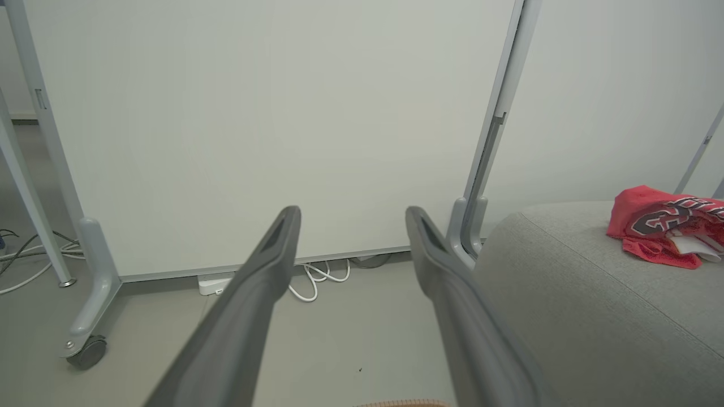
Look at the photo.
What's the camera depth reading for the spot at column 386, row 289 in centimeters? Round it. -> 80
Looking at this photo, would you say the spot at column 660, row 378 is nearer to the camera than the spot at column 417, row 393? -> yes
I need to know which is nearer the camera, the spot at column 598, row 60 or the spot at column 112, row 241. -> spot at column 112, row 241
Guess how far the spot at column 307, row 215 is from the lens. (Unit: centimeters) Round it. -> 72
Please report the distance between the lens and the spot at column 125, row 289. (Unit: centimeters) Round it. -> 71
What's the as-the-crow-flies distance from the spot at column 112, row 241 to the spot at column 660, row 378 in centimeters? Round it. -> 98
